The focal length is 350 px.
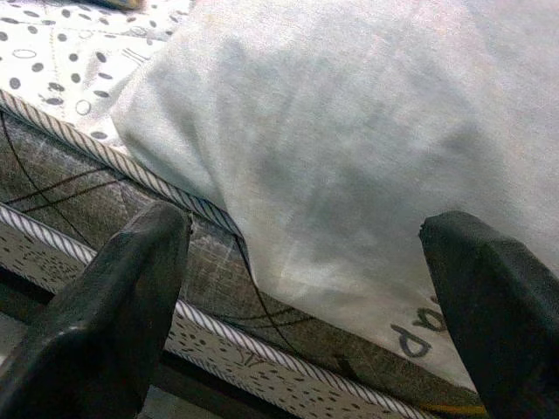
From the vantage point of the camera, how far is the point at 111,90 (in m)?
0.217

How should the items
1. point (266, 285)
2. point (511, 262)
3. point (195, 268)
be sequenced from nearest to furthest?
point (511, 262) < point (266, 285) < point (195, 268)

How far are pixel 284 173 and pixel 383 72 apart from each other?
0.052m

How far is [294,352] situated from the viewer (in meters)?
0.224

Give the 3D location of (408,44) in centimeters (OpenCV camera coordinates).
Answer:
(4.3, -5.5, 11.9)

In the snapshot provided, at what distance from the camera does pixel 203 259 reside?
197 millimetres

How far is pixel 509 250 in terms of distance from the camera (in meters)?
0.072

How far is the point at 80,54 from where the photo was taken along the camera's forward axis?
0.730 feet

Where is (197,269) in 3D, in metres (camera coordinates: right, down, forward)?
(-0.046, 0.035, 0.200)

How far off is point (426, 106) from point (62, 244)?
0.708ft

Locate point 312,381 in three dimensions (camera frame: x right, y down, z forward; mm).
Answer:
(20, 111, 229)

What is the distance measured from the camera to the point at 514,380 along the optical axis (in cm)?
6.6

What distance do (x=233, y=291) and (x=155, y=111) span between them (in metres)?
0.104

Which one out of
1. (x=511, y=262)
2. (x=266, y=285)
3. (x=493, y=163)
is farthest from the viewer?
(x=266, y=285)

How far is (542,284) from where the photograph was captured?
6.4 cm

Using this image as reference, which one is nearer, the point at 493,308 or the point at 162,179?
the point at 493,308

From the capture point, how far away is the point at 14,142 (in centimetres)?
19.1

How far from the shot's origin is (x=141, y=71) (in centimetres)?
17.8

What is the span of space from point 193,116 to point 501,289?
13.0cm

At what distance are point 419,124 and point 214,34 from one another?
0.296 ft

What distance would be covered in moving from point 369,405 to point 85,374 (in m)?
0.217

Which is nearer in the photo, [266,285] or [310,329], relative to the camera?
[266,285]

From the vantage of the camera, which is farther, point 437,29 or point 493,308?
point 437,29
